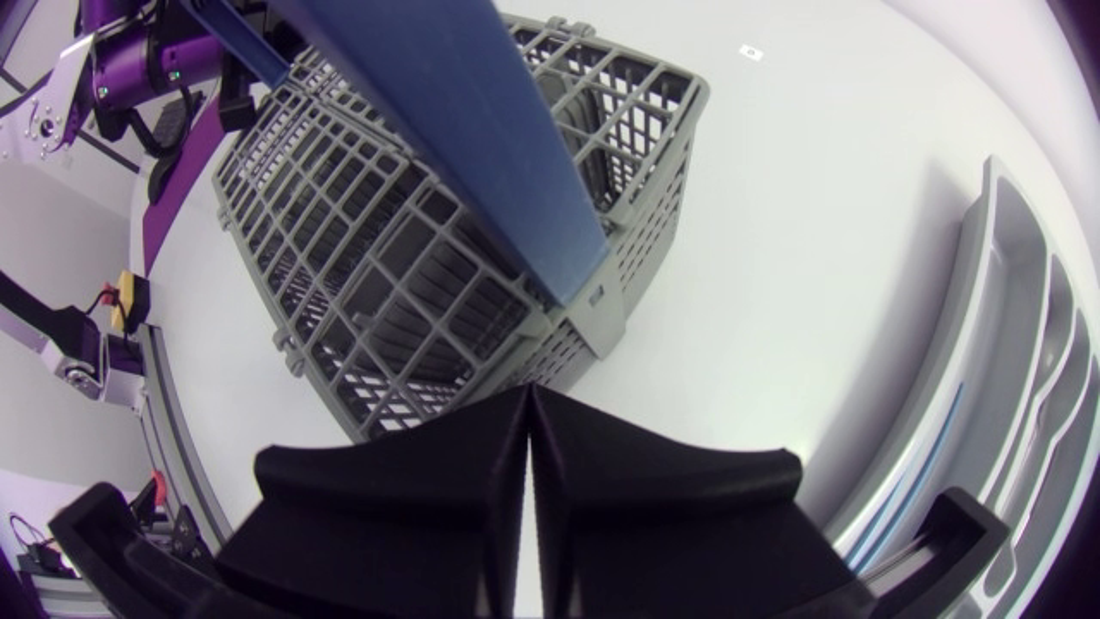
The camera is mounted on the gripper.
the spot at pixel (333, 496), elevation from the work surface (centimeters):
17.3
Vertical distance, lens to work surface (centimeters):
20.7
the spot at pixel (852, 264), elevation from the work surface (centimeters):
0.0
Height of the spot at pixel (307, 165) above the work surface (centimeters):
11.7
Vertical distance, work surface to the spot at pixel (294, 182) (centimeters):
11.9
